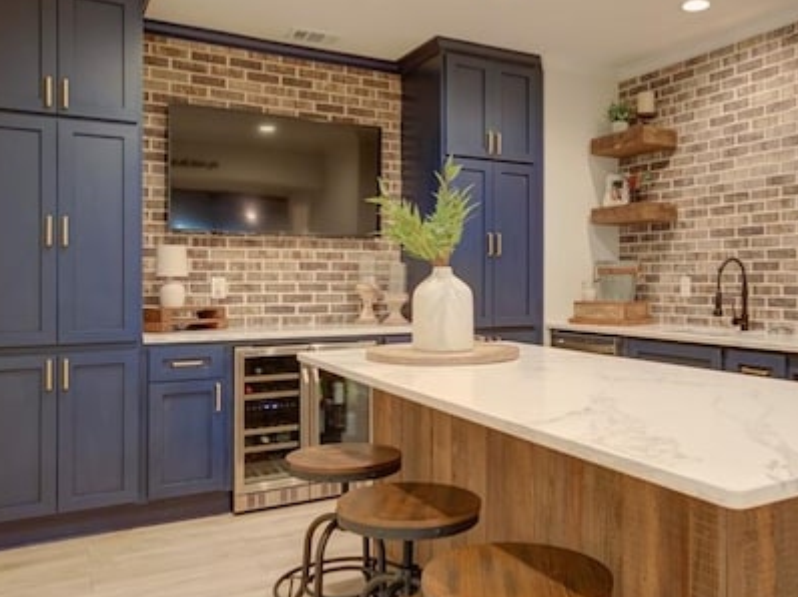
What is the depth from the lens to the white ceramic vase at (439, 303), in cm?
257.0
